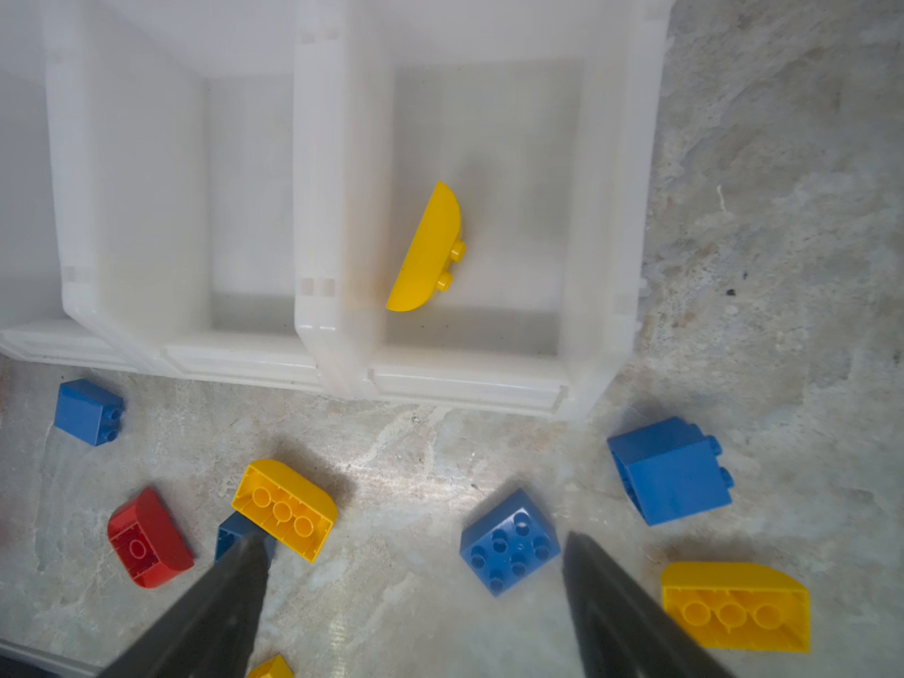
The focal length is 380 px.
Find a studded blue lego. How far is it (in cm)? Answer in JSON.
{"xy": [87, 408], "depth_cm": 26.6}
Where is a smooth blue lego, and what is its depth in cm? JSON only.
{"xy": [675, 478], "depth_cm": 18.3}
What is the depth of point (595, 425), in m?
0.219
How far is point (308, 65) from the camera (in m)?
0.147
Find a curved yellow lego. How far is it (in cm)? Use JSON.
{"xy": [438, 248], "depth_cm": 18.7}
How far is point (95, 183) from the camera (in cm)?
17.4
